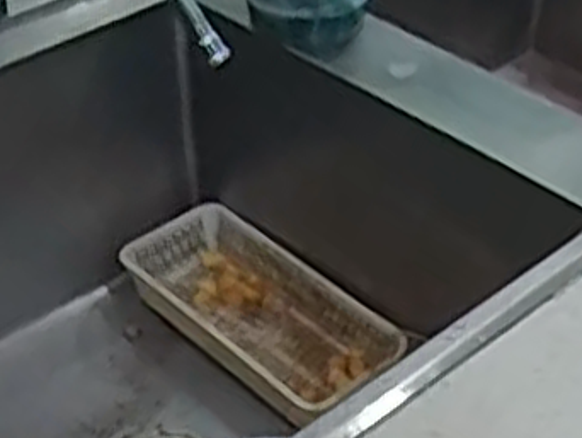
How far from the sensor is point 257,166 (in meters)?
1.124

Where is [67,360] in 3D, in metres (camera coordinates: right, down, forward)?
(-0.212, 0.134, 1.086)

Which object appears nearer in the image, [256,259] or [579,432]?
[579,432]

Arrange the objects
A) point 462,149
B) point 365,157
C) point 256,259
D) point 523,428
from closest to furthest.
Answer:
1. point 523,428
2. point 462,149
3. point 365,157
4. point 256,259

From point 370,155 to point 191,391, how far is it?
0.279m

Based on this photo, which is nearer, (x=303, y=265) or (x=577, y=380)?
(x=577, y=380)

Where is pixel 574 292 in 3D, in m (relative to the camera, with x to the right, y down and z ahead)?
(0.181, 0.046, 0.724)

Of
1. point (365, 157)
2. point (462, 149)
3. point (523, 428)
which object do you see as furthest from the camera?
point (365, 157)

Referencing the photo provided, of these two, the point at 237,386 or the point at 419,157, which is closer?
the point at 419,157

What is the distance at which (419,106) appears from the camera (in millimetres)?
916

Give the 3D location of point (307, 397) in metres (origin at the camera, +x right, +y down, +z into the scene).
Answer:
(0.015, 0.162, 1.029)

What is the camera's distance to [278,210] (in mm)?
1149

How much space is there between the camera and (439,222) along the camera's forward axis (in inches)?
40.12

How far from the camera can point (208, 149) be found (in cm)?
115.0

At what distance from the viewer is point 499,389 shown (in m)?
0.668

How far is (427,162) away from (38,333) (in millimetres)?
417

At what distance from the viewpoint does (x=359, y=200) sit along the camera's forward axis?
1.069 metres

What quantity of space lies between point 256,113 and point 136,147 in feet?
0.530

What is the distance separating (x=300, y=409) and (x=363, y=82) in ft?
0.934

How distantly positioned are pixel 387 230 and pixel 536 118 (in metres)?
0.227

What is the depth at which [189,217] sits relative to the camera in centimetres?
116.7

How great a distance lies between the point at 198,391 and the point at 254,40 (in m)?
0.327

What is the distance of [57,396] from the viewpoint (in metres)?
1.051
